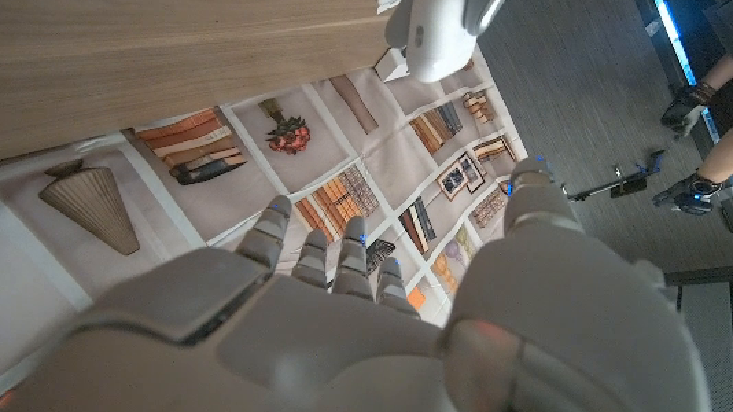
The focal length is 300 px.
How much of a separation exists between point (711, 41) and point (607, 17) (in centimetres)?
39.8

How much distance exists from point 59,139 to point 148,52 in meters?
0.180

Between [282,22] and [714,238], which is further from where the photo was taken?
[714,238]

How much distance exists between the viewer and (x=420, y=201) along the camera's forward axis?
0.769m

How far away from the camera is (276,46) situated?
523 mm

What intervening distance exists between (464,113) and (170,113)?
750 mm

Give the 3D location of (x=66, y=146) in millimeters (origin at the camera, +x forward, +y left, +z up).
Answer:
(462, 413, 75)

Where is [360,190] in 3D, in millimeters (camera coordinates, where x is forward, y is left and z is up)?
(695, 11, 32)

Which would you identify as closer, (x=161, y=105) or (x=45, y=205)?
(x=45, y=205)

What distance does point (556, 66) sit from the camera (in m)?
1.559

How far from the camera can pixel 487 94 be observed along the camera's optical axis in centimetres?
101.3

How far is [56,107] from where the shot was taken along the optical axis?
40.0cm

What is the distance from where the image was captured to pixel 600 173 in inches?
62.34

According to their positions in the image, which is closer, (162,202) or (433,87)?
(162,202)

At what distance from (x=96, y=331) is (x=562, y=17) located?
1.947m

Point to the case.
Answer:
(428, 28)

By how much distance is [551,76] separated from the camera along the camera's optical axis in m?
1.591

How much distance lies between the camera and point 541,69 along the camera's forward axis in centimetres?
161.2
